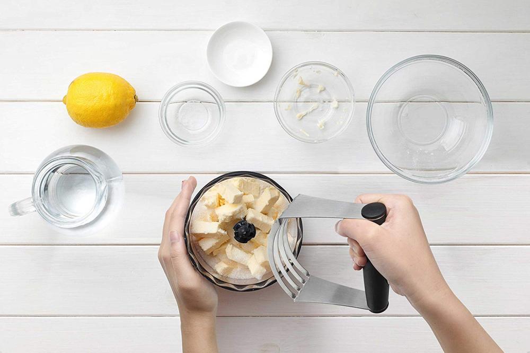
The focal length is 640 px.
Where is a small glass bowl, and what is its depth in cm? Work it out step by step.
Position in the image: (430, 118)
Edge pixels: (408, 58), (450, 179)
Span in pixels = sqrt((450 - 408)^2 + (179 - 58)^2) = 128 px
True span: about 15.7 cm
Distance = focal length * true span / span in pixels = 640 * 15.7 / 128 = 78.5 cm
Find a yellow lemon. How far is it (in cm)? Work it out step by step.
Position in the image: (99, 99)
Edge pixels: (62, 102), (137, 97)
Span in pixels = sqrt((137 - 62)^2 + (102 - 97)^2) = 75 px
True span: about 8.7 cm
Distance = focal length * true span / span in pixels = 640 * 8.7 / 75 = 74.2 cm
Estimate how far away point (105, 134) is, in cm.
79.2
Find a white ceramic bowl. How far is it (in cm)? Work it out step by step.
Position in the image: (239, 53)
Edge pixels: (208, 46), (272, 61)
Span in pixels = sqrt((272 - 208)^2 + (61 - 46)^2) = 66 px
True span: about 8.1 cm
Distance = focal length * true span / span in pixels = 640 * 8.1 / 66 = 78.5 cm
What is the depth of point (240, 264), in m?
0.708
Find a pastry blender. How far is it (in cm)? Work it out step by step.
Position in the image: (315, 283)
Edge pixels: (284, 211), (375, 312)
Span in pixels = sqrt((375 - 284)^2 + (312 - 211)^2) = 136 px
True span: about 14.3 cm
Distance = focal length * true span / span in pixels = 640 * 14.3 / 136 = 67.3 cm
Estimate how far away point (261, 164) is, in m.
0.791
